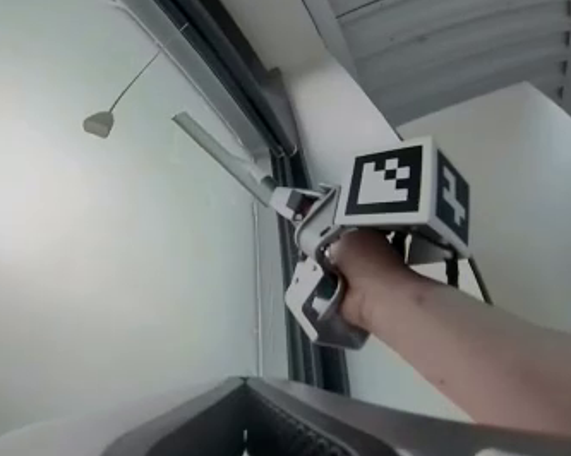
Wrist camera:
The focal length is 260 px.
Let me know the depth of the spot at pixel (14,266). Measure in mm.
119 mm

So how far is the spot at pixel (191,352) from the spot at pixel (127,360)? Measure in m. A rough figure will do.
0.08 m

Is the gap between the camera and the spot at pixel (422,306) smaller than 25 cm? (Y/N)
Y

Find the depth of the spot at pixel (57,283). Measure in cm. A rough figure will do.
15 cm

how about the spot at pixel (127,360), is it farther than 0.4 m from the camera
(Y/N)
N

